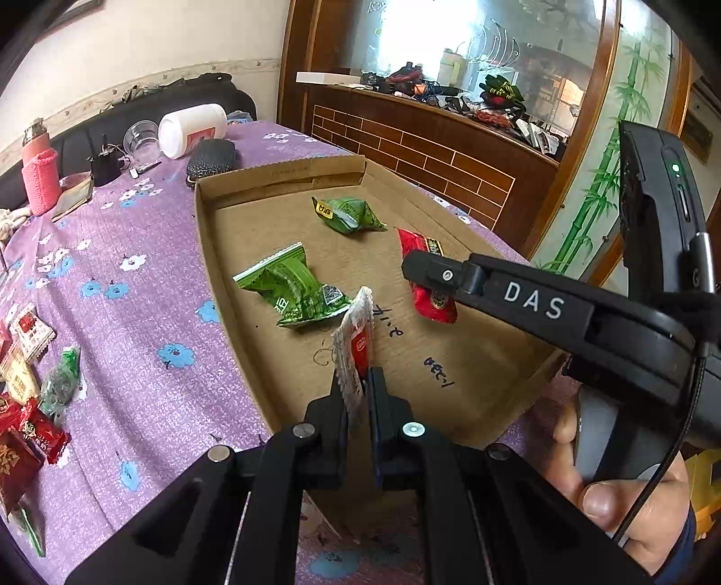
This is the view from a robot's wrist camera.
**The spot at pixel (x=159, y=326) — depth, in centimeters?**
15 centimeters

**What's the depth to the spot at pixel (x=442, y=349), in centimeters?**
18 centimeters

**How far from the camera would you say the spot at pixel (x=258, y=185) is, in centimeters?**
26 centimeters

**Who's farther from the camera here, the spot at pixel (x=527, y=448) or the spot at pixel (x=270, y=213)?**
The spot at pixel (x=270, y=213)

